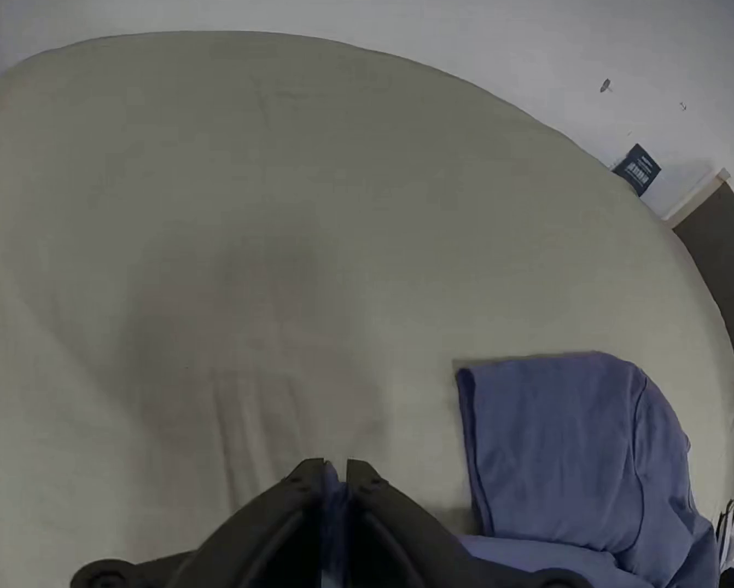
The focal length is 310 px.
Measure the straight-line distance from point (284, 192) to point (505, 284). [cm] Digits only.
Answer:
16.5
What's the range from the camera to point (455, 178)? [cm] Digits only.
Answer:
26.8
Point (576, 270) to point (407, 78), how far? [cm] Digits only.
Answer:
37.6
